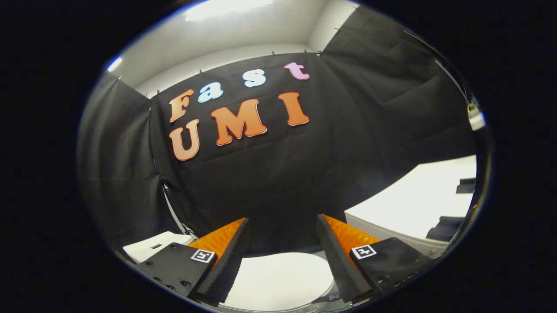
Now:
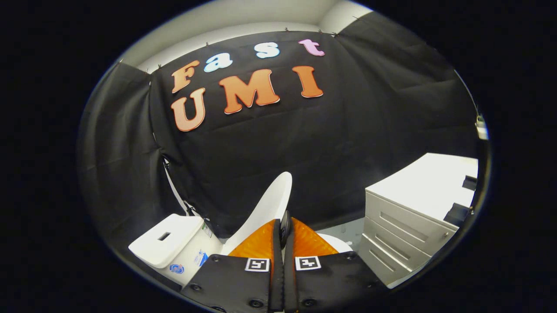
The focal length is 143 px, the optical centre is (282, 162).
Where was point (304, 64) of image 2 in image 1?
[290, 90]
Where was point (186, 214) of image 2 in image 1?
[183, 234]
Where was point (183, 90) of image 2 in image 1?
[180, 120]
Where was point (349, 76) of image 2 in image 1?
[334, 99]
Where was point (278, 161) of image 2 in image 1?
[268, 189]
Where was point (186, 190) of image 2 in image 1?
[184, 214]
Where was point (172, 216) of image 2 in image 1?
[167, 233]
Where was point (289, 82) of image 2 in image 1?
[275, 111]
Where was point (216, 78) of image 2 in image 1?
[209, 109]
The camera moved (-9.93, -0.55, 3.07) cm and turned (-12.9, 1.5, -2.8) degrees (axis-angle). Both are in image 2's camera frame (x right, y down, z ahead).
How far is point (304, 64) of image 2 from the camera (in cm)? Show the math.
In image 1: (290, 90)
Lens distortion: too large to triangulate
Depth by eye ≈ 83.8 cm
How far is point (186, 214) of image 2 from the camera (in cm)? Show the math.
In image 1: (183, 234)
Lens distortion: too large to triangulate
Depth by eye ≈ 100.8 cm
